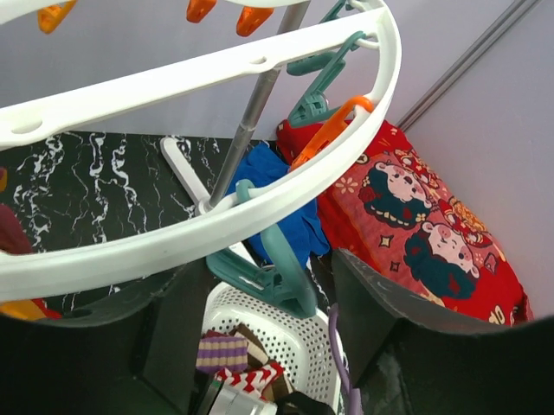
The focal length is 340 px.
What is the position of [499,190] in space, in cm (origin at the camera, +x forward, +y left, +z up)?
(80.8, -53.6, 4.8)

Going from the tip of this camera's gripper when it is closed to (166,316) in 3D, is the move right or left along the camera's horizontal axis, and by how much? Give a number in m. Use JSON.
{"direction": "left", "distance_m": 0.026}

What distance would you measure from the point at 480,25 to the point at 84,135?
0.893 metres

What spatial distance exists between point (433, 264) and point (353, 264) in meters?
0.628

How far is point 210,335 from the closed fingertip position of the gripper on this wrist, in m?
0.425

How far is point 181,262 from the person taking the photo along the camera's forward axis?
4.25 inches

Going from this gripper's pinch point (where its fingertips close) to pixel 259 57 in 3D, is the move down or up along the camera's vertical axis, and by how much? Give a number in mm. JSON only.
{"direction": "up", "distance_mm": 95}

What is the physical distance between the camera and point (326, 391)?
517 mm

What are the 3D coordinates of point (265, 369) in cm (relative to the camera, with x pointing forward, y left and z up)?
(49.3, 1.9, -23.4)

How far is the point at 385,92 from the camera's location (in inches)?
6.15

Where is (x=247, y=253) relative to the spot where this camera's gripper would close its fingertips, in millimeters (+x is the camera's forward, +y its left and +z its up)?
(493, 57, -63)

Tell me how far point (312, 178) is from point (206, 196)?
563 mm

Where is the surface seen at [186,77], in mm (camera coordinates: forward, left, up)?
(149, 41, 59)

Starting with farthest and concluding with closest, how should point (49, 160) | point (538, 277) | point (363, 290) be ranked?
point (538, 277) → point (49, 160) → point (363, 290)

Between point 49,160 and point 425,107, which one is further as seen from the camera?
point 425,107

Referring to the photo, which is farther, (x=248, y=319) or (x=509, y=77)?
(x=509, y=77)

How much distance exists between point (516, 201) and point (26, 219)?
98.6cm

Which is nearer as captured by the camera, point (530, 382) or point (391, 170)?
point (530, 382)

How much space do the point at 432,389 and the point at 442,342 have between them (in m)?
0.013

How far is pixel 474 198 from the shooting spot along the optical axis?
0.857 meters

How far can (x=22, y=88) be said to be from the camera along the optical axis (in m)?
0.541

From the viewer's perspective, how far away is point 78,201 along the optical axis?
1.893 ft

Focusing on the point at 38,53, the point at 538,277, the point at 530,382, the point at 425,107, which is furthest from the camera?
the point at 425,107

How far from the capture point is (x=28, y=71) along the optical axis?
1.708 ft

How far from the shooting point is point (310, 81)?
29.26 inches

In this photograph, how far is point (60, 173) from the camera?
23.20 inches

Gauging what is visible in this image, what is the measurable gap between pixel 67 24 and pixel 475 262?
84.1 centimetres
